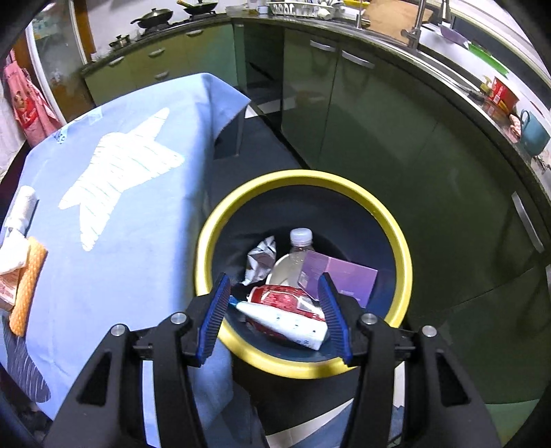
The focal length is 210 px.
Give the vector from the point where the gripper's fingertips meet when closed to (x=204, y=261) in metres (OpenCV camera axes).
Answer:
(-0.070, -0.002, 0.080)

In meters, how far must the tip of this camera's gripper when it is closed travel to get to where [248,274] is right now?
0.214

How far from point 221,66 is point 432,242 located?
1.921 meters

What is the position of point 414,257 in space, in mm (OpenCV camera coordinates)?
(482, 102, 597)

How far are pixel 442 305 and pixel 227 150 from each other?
82.8 cm

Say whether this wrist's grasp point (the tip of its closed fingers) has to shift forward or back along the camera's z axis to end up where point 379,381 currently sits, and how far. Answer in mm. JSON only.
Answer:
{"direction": "back", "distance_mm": 85}

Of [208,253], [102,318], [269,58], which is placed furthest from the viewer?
[269,58]

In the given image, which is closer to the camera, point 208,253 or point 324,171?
point 208,253

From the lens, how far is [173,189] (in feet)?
0.655

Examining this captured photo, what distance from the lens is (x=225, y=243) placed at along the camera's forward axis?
258mm

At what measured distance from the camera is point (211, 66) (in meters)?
1.364

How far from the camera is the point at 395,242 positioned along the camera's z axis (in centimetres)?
22.5

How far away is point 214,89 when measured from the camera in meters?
0.346

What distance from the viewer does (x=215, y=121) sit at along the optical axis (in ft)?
1.219

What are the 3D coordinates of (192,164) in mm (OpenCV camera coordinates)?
(-90, -72, 222)

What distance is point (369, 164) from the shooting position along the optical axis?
0.660m

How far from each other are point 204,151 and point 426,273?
71.3 centimetres

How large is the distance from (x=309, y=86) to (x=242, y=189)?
31.09 inches

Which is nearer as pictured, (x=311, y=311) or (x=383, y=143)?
(x=311, y=311)

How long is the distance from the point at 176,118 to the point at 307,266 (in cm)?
28.8

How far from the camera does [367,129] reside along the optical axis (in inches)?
23.20

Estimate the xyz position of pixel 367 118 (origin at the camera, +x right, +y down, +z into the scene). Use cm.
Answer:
(30.5, -35.0, 56.4)

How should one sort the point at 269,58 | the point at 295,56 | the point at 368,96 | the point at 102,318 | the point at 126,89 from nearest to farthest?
the point at 102,318, the point at 368,96, the point at 295,56, the point at 269,58, the point at 126,89

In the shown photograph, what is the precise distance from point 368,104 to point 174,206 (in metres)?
0.634

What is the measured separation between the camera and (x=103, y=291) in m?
0.145

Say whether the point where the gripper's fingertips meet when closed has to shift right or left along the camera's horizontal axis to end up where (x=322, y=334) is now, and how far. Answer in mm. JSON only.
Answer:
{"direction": "right", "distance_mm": 58}

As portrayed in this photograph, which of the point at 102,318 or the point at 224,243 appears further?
the point at 224,243
